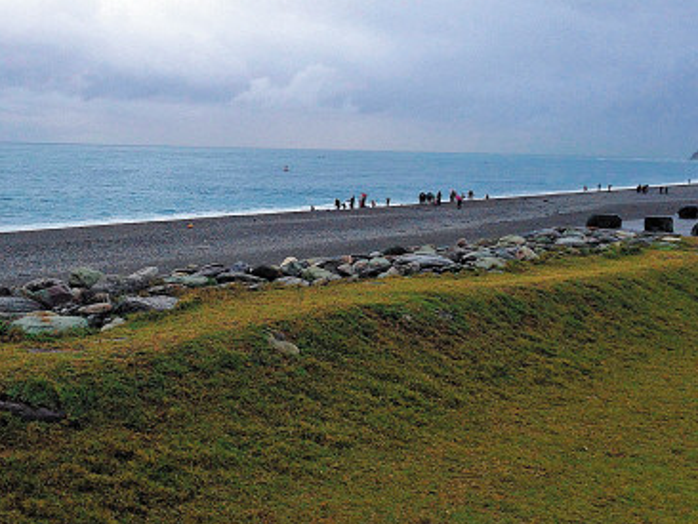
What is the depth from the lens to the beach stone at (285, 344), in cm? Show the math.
Opposite edges: (266, 337), (299, 355)
Actual span across the line of sight ≈ 45.7 cm
Span in pixels = √((299 − 266)² + (355 − 337)²) = 38 px
Focal length ≈ 620 px
Depth = focal length × actual span / span in pixels = 620 × 45.7 / 38 = 745.6 cm
